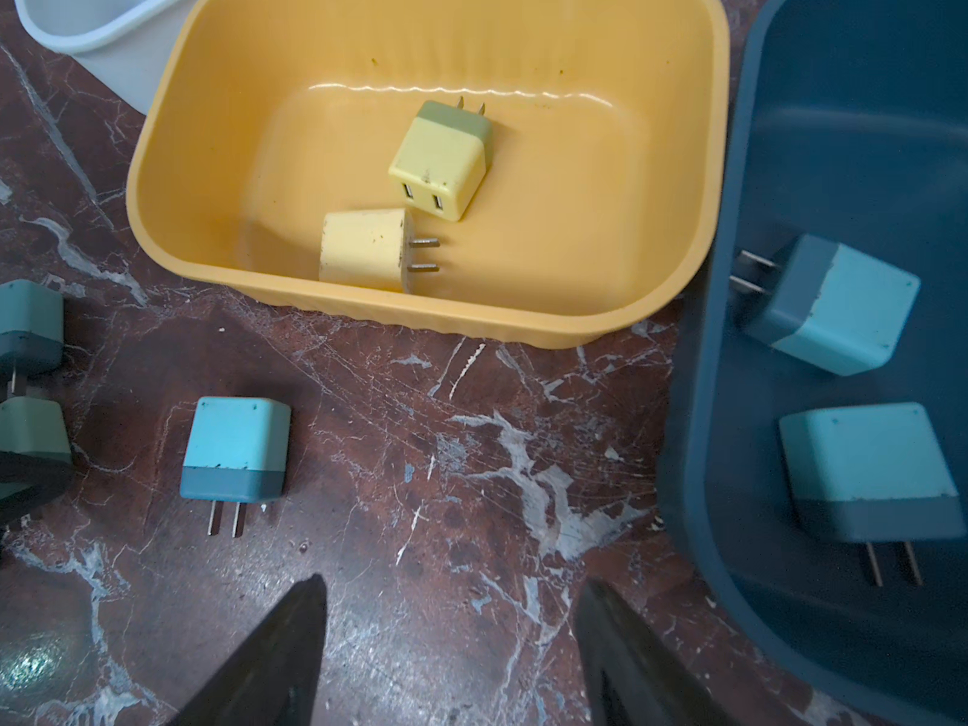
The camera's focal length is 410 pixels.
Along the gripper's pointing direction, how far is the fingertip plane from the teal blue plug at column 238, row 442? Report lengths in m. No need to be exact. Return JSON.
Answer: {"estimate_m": 0.09}
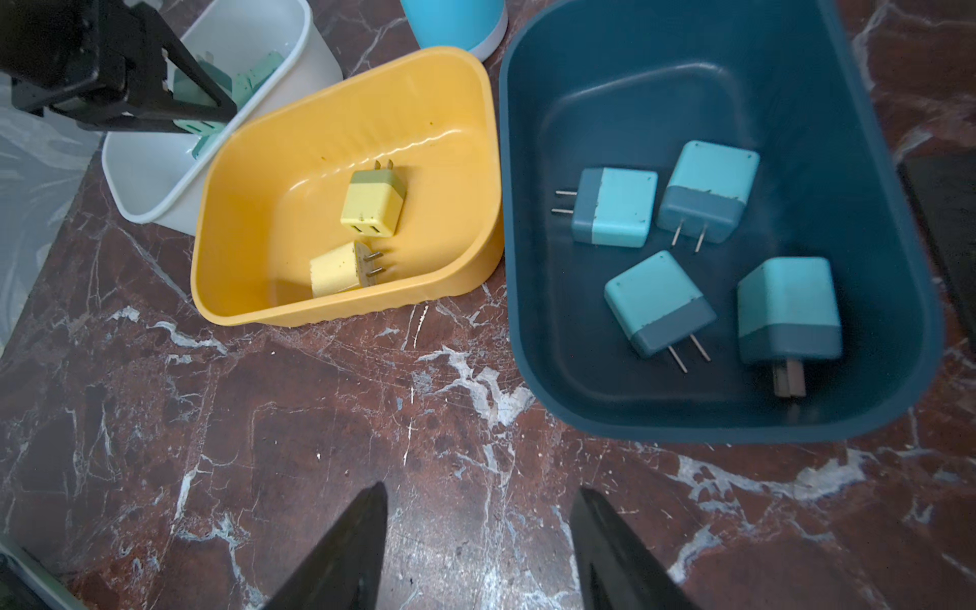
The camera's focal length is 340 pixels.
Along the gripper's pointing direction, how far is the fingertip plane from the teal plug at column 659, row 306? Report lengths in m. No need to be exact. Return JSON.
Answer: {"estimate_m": 0.11}
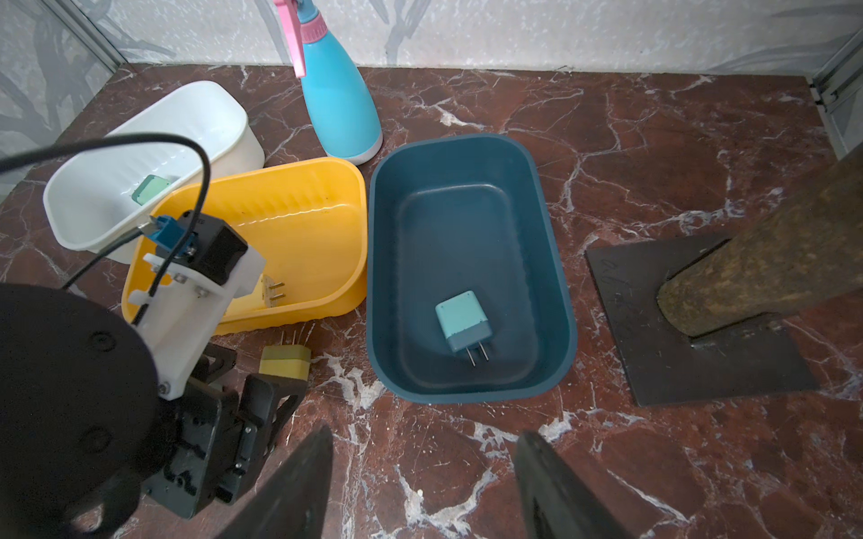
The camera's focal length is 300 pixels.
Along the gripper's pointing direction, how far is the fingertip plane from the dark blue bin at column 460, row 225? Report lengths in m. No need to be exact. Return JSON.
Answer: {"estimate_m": 0.27}
